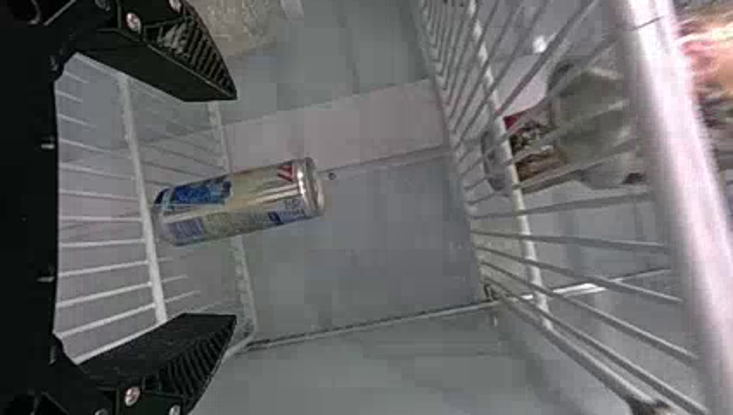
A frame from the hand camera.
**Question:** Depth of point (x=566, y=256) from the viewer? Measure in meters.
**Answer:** About 0.441 m

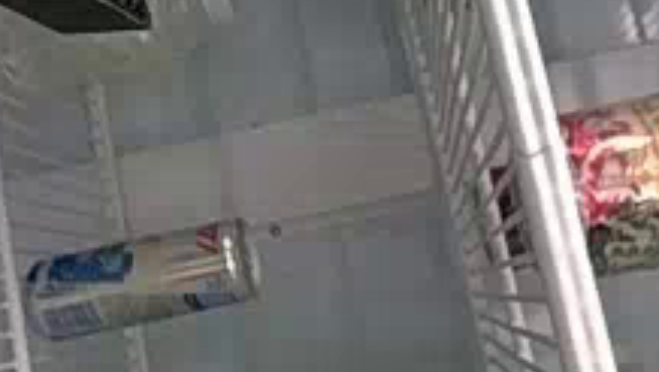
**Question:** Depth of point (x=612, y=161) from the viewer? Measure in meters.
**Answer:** About 0.224 m

